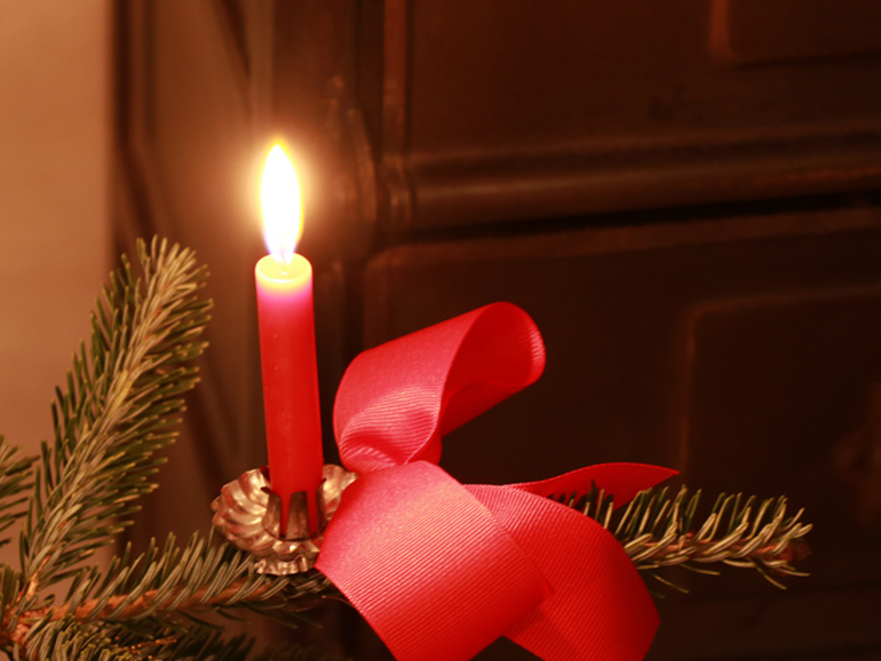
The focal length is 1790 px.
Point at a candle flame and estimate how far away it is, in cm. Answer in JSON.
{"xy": [280, 206], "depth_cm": 38.9}
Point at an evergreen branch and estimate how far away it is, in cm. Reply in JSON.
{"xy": [116, 411], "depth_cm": 41.8}
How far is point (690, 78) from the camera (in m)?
0.489
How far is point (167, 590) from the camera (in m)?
0.408
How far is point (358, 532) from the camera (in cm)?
39.3
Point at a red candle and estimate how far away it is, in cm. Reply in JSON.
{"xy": [288, 343], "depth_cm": 38.2}
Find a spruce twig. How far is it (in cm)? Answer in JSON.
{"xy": [704, 537], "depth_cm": 41.3}
